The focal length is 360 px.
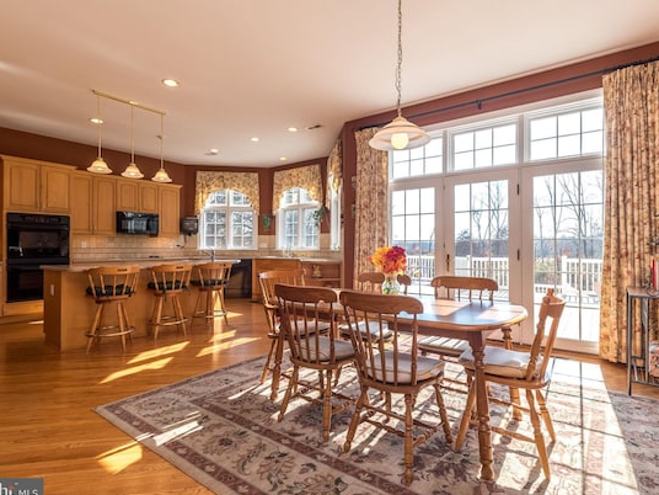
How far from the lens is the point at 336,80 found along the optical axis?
406 cm

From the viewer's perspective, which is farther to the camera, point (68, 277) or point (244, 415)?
point (68, 277)

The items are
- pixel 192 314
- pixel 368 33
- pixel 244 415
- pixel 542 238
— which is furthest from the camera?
pixel 192 314

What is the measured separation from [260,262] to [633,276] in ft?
19.5

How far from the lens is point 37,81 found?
421 centimetres

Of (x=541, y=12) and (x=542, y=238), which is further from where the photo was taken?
(x=542, y=238)

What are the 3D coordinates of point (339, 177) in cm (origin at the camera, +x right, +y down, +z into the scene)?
(19, -111, 569)

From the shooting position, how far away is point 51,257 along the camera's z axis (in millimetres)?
5874

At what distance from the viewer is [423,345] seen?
2.73m

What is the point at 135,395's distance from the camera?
288 cm

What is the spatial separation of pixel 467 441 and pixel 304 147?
577 cm

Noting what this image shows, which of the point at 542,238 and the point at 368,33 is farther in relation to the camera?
the point at 542,238

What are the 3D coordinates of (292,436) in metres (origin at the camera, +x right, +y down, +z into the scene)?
(-0.22, 1.16, 2.23)

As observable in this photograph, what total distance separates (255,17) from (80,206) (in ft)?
16.9

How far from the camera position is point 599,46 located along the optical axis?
323 centimetres

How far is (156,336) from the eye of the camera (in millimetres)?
4591

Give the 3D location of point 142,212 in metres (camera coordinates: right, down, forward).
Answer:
(-3.63, -0.69, 7.24)

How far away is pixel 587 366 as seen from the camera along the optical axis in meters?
3.27

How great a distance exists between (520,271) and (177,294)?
4.28 m

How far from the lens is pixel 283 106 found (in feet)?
15.9

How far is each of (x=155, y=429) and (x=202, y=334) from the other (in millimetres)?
2447

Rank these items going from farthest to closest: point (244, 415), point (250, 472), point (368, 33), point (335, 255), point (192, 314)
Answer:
point (335, 255), point (192, 314), point (368, 33), point (244, 415), point (250, 472)

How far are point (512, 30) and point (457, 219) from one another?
2056 millimetres
